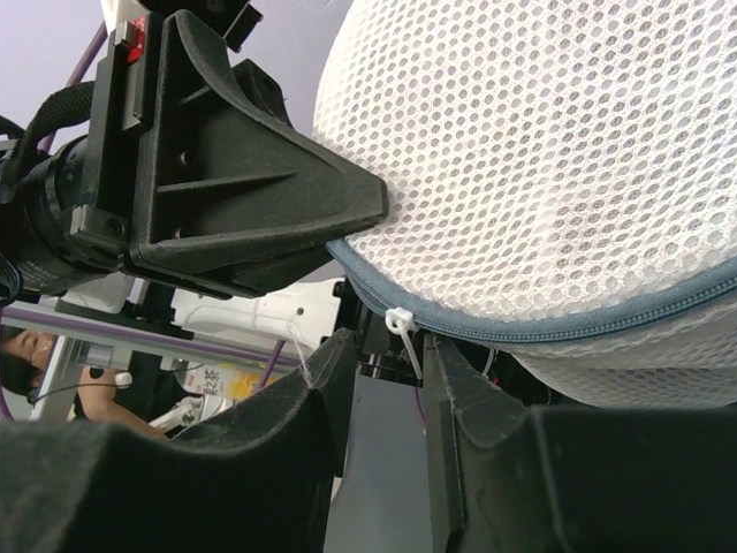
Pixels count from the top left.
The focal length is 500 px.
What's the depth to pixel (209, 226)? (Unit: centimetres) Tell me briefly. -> The range from the camera to pixel (209, 226) is 17.7 cm.
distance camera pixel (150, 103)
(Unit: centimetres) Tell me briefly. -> Pixel (150, 103) has a depth from the camera of 18.5 cm.
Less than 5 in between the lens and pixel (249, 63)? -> Nope.
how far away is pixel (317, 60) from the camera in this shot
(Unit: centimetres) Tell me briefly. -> Pixel (317, 60) sits 59.9 cm from the camera.
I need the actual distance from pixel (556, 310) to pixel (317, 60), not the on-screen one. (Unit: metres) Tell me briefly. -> Between pixel (556, 310) and pixel (317, 60), the distance is 0.566 m.
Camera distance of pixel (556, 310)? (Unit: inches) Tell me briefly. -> The distance from the camera to pixel (556, 310) is 4.3 in.
